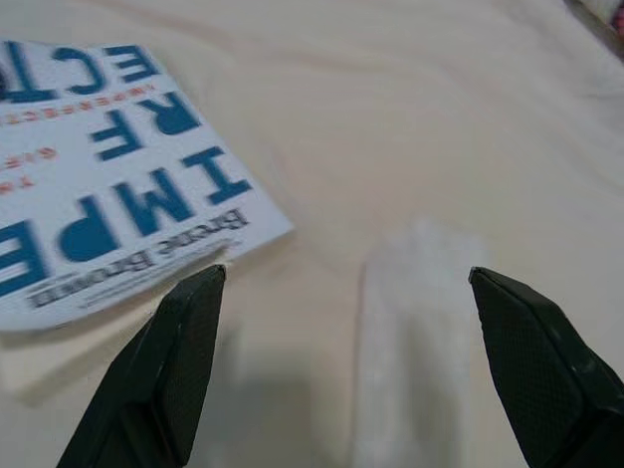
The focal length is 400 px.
Which is nearer in depth, pixel (67, 68) or pixel (39, 187)?
pixel (39, 187)
Let me know the depth of pixel (575, 40). No need to be exact. Don't use digits.
twenty-eight centimetres
What's the distance between pixel (575, 40) and pixel (39, 187)? No need to be exact. Don't use digits.
thirty-five centimetres
What's the depth to pixel (368, 249)? No need to be exact. Don't use digits.
nineteen centimetres
Camera distance of pixel (153, 432)? No need to be exact. Don't use digits.
seven centimetres
